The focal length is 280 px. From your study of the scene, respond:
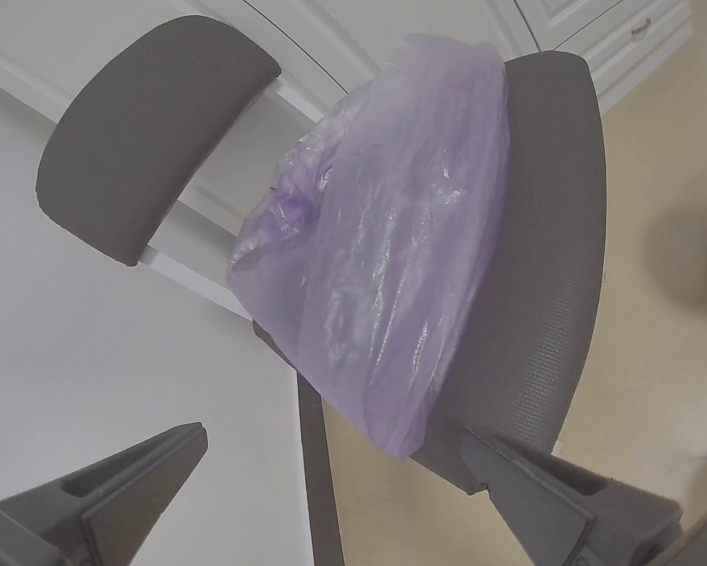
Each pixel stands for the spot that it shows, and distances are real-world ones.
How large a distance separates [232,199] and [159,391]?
1.431 ft

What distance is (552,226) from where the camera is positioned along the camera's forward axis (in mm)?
142

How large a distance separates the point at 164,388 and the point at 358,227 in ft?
1.872

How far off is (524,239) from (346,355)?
119 mm

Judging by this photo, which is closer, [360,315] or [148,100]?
[360,315]

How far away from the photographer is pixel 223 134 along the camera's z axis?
35.3 cm

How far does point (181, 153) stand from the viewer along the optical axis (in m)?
0.304

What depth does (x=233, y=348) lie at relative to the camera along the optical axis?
69.4cm

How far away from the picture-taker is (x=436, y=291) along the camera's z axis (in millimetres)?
122

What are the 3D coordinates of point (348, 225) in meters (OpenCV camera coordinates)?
(-0.003, -0.032, 0.154)

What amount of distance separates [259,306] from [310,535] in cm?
61.5

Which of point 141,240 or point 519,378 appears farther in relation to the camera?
point 141,240

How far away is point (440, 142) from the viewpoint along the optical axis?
0.506ft

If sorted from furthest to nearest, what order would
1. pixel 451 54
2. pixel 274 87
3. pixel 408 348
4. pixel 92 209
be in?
pixel 274 87 > pixel 92 209 > pixel 451 54 > pixel 408 348

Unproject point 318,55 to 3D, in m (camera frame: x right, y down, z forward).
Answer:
(-0.055, -0.402, 0.415)

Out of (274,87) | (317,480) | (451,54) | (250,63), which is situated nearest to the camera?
(451,54)

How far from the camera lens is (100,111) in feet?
0.786

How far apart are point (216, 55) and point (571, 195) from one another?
0.464m

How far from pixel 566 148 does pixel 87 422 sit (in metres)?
0.703

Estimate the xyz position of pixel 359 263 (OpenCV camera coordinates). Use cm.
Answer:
(0.3, -0.9, 13.6)

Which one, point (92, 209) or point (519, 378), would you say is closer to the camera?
point (519, 378)

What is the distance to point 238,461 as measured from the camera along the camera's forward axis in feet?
1.652

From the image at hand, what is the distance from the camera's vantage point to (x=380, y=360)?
0.118 m
